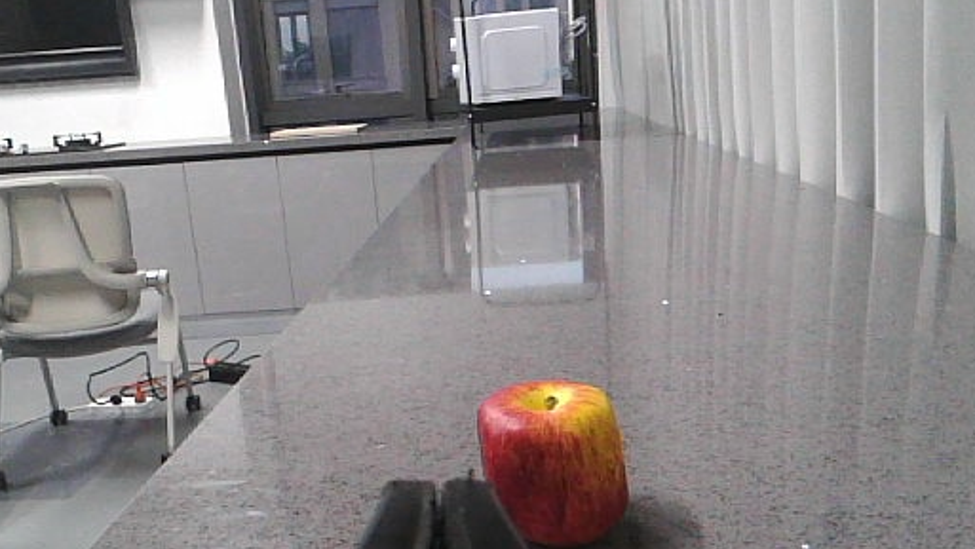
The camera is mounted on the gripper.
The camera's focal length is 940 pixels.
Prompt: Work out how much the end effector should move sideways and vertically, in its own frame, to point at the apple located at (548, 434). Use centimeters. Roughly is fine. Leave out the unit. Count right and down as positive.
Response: 5, 12

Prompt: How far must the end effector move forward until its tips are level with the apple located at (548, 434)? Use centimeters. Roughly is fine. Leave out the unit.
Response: 25

